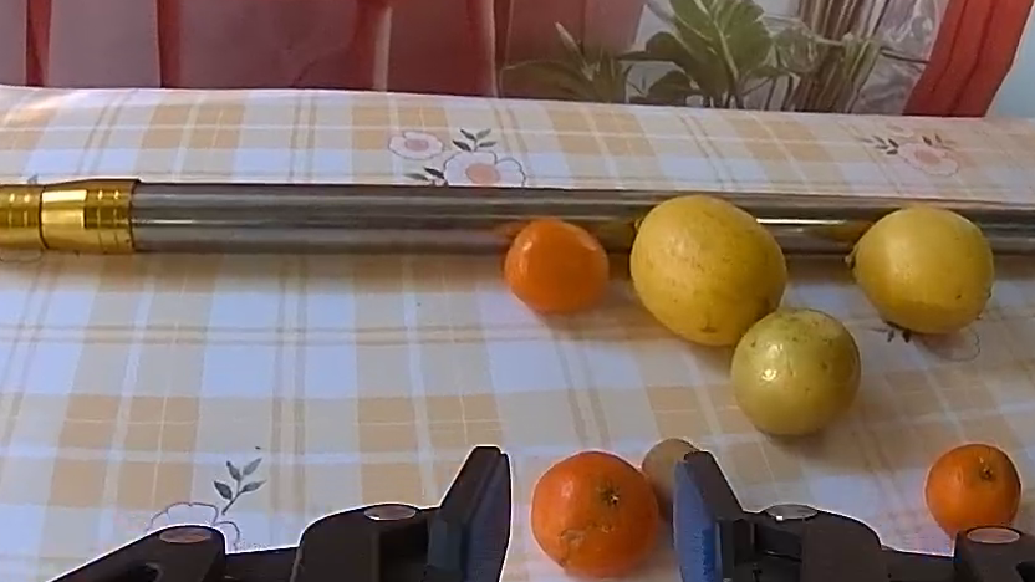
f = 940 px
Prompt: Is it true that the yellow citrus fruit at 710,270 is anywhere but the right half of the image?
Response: No.

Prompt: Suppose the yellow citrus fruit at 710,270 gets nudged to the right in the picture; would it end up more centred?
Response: No.

